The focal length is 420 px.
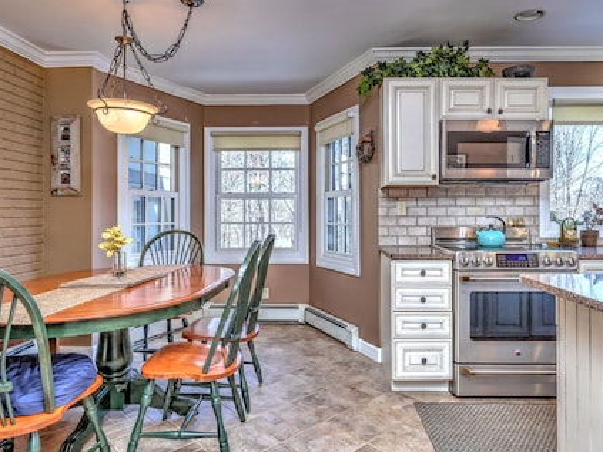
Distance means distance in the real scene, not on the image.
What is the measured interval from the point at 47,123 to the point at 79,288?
1.92 meters

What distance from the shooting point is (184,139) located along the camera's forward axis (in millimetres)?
4308

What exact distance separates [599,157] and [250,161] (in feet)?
10.7

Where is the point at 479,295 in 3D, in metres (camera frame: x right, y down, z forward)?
(1.13, 0.44, 2.54)

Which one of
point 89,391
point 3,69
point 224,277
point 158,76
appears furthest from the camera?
point 158,76

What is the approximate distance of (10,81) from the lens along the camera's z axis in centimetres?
320

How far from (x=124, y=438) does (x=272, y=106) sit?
3266 mm

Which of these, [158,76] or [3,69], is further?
[158,76]

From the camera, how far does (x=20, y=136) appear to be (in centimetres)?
331

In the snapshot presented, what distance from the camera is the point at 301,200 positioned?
14.4 ft

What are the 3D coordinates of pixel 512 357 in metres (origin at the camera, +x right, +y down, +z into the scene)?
(1.33, 0.82, 2.51)

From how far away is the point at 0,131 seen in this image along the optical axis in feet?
10.3

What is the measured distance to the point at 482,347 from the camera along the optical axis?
2533 mm

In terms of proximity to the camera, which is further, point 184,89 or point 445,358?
point 184,89

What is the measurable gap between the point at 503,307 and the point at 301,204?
238cm

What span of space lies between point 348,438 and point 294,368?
1016 millimetres

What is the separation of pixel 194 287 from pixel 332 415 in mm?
1076

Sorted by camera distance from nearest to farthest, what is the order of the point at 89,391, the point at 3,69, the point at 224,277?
the point at 89,391, the point at 224,277, the point at 3,69

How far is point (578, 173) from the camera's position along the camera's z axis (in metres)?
3.17

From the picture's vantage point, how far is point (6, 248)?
10.5ft

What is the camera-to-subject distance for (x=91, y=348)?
11.4ft

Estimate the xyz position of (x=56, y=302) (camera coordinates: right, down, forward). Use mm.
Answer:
(-1049, 332, 1908)

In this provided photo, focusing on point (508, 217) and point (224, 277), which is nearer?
point (224, 277)
